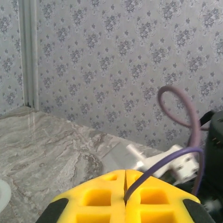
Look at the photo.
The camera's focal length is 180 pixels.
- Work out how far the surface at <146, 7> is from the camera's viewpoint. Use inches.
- 21.0 inches from the camera.
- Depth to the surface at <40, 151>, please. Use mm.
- Close to 524 millimetres.
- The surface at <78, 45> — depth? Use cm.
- Approximately 64.8 centimetres.
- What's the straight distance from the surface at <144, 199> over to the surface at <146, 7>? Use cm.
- roughly 58.2 centimetres
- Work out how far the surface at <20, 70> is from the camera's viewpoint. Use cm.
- 71.8 centimetres.
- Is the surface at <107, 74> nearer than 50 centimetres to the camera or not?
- No
